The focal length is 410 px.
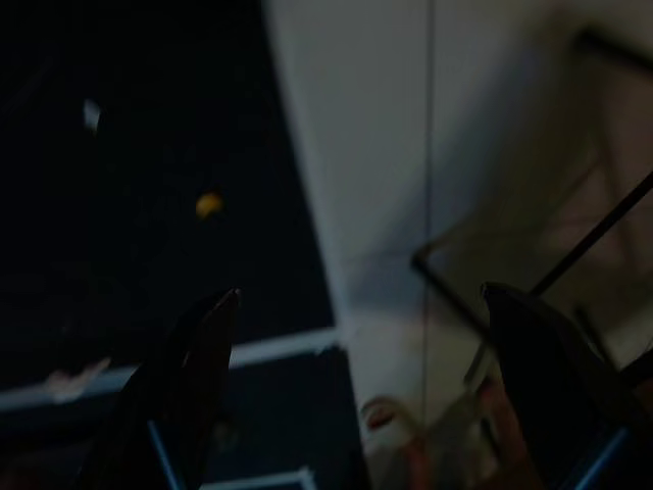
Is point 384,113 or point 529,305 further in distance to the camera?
point 384,113

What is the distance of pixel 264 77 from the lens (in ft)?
1.681

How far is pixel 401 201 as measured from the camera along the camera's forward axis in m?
0.653

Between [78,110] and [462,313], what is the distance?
2.066ft

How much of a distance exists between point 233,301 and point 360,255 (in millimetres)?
605

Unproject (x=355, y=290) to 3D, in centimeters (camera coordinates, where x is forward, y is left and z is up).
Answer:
(75.5, -5.3, -9.2)

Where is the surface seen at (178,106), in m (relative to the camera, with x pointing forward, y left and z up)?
(0.520, 0.187, 0.168)

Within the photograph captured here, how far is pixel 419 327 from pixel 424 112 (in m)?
0.439

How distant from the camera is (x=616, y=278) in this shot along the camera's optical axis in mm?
823

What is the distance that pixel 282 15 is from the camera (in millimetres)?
475

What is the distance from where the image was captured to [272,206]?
62.5 cm

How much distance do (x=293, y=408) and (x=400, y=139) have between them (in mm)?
645

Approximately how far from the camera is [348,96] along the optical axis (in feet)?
1.776

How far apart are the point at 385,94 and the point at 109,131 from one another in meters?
0.360

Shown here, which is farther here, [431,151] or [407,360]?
[407,360]

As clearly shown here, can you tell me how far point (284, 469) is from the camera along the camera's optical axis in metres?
1.044

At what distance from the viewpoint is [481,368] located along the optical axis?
90.8cm

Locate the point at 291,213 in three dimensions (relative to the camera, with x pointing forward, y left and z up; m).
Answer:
(0.637, 0.054, 0.040)

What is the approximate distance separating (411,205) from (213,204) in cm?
30.6

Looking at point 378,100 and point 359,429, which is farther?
point 359,429

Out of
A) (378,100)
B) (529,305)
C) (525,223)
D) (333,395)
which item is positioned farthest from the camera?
(333,395)

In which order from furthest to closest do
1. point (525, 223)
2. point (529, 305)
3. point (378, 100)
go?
point (525, 223)
point (378, 100)
point (529, 305)

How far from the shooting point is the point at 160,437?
0.224 feet
